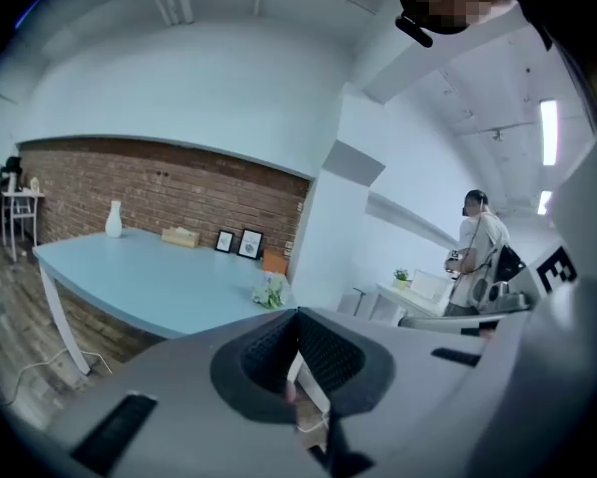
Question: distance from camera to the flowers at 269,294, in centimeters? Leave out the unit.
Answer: 52.0

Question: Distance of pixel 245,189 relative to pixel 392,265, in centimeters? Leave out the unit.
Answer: 163.2

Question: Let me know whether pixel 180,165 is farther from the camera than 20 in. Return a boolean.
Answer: true

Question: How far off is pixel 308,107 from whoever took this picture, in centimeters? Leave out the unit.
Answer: 88.6

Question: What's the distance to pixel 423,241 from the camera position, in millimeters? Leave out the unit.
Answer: 1588

